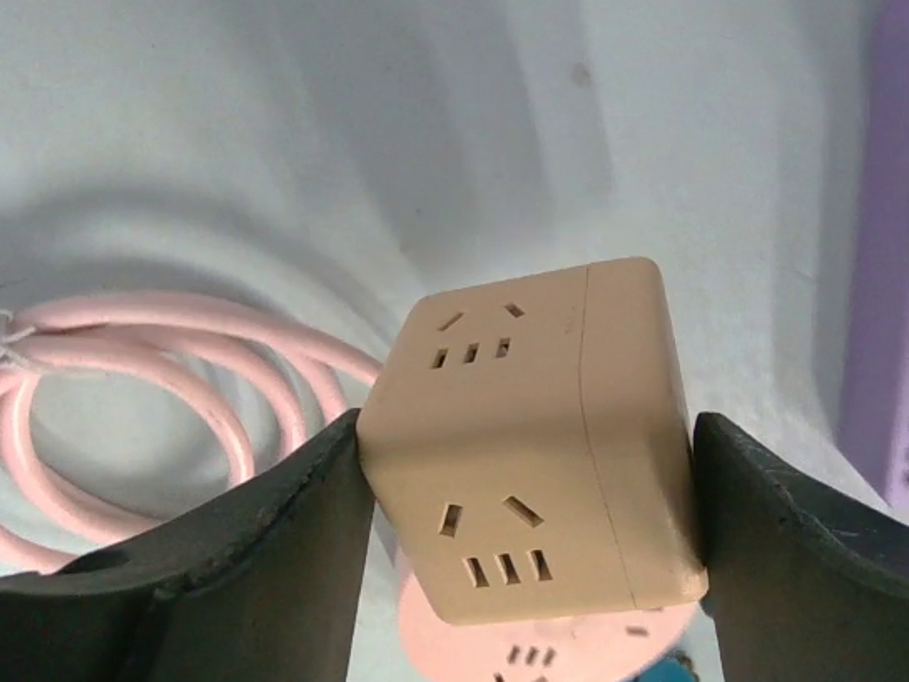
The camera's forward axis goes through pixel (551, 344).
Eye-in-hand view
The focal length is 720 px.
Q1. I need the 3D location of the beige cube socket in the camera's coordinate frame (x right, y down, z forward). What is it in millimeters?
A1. (-4, 13, 113)

